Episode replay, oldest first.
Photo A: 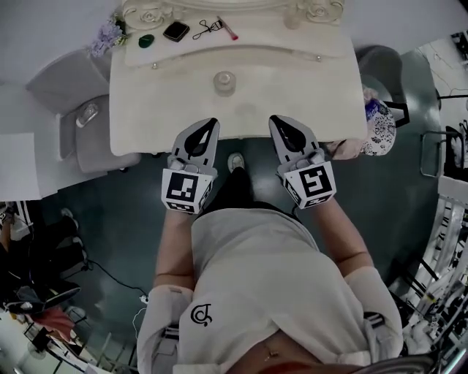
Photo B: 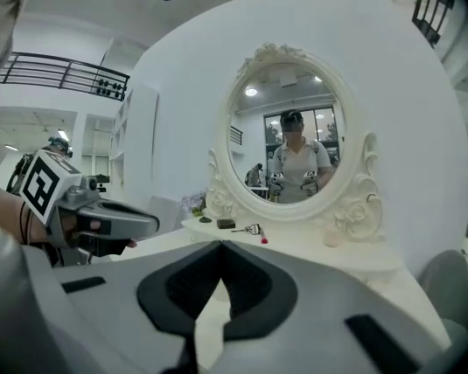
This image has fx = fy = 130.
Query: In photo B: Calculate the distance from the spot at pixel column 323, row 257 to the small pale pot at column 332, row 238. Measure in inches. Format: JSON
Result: {"estimate_in": 2.8}
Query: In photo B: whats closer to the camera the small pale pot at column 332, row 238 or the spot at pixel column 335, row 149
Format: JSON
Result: {"estimate": "small pale pot at column 332, row 238"}
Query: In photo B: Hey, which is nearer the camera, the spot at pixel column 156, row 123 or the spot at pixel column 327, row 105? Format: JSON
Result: {"estimate": "spot at pixel column 327, row 105"}
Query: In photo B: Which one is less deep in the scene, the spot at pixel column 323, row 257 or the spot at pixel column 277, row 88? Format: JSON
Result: {"estimate": "spot at pixel column 323, row 257"}
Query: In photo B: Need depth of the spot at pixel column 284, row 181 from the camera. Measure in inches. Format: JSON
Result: {"estimate_in": 18.4}
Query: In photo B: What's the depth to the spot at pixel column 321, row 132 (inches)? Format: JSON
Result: {"estimate_in": 15.4}
